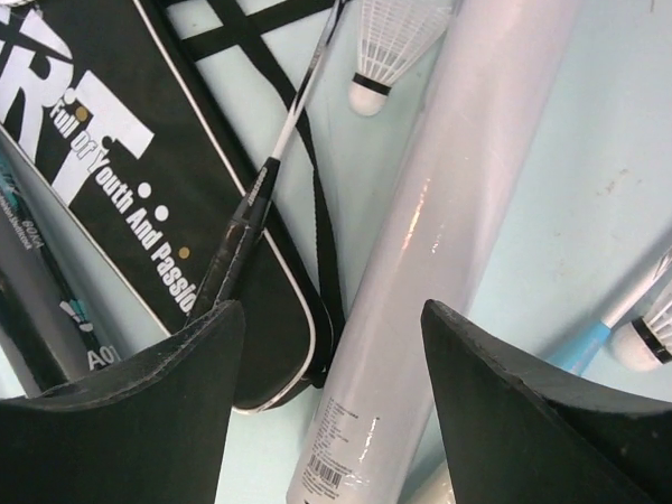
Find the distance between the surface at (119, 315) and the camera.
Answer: about 0.360 m
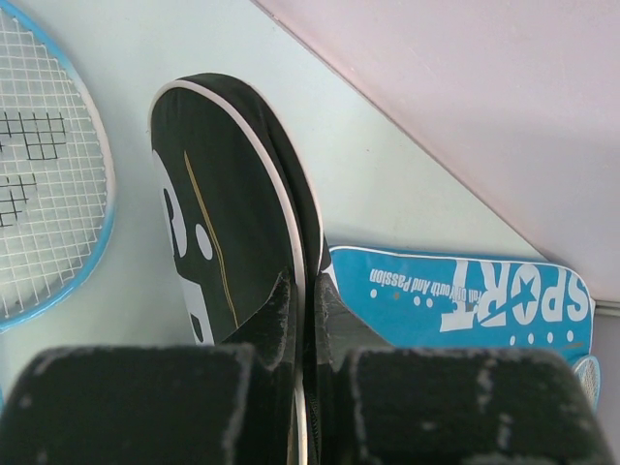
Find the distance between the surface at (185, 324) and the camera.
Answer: about 0.333 m
